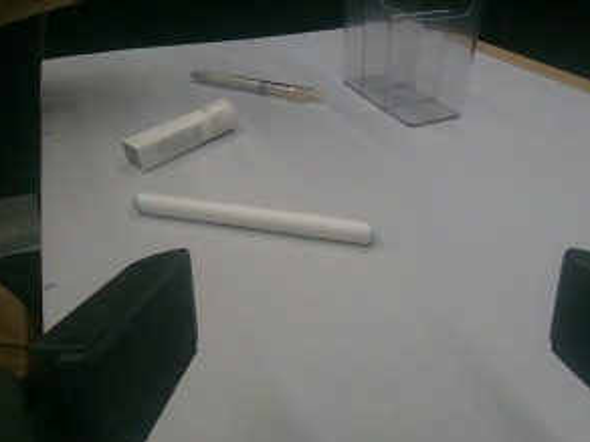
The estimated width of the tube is 1 inch.
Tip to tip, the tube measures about 4 inches.
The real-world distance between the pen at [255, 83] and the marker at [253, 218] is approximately 9 inches.
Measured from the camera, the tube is 13 inches away.
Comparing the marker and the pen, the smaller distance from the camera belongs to the marker.
